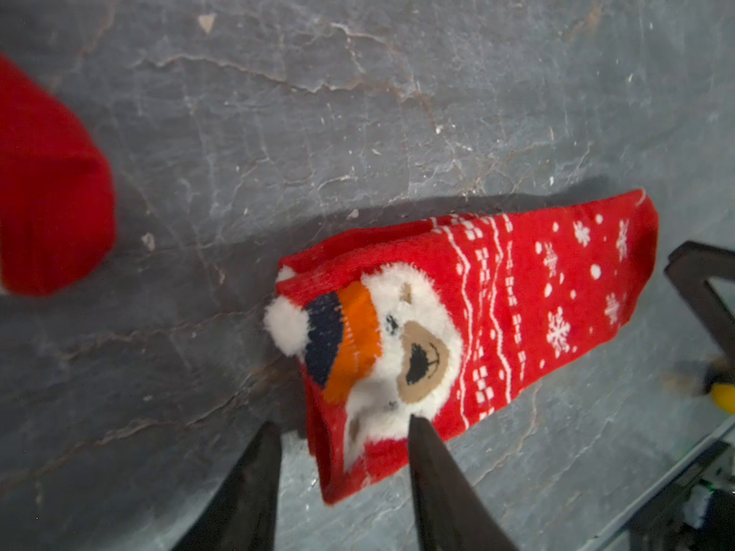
### Please determine how far apart pixel x=292, y=461 and pixel x=489, y=372 are.
a. 19 millimetres
b. 87 millimetres
c. 41 millimetres
b

### Which one's nearer, pixel x=49, y=473 or pixel x=489, y=372?
a. pixel x=489, y=372
b. pixel x=49, y=473
b

### Compute the norm of the vector from pixel x=424, y=294 to pixel x=274, y=367.
a. 39 millimetres
b. 88 millimetres
c. 59 millimetres
d. 26 millimetres
c

### As seen in the photo, which lies farther from the camera: pixel x=7, y=357 or pixel x=292, y=461?
a. pixel x=292, y=461
b. pixel x=7, y=357
a

### If I'm looking through this camera, how far away is pixel x=274, y=367?
a. 111 millimetres
b. 164 millimetres
a

### What is the true 3D distance from pixel x=7, y=357 to pixel x=49, y=473?
a. 70 millimetres
b. 33 millimetres
b

### Pixel x=424, y=294 is how far from the camera?
a. 203 millimetres
b. 733 millimetres
c. 107 millimetres
d. 386 millimetres
c

### Find the depth of pixel x=147, y=343.
a. 64 millimetres
b. 90 millimetres
c. 45 millimetres
d. 127 millimetres
b

